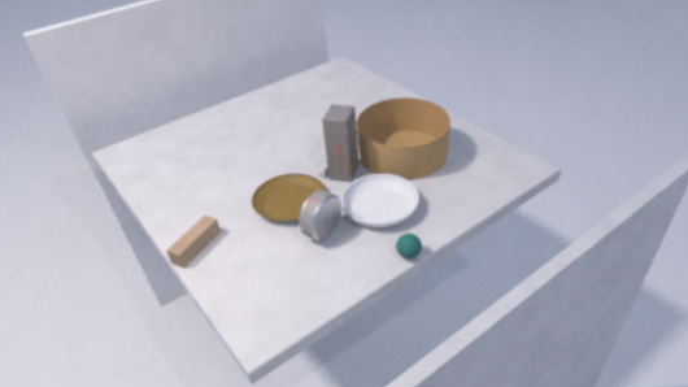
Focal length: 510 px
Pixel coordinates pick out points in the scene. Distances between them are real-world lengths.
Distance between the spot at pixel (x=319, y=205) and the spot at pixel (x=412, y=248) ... 0.167 m
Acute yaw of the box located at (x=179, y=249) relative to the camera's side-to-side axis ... 61°
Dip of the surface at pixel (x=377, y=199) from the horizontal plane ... 0°
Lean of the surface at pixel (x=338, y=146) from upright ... 0°
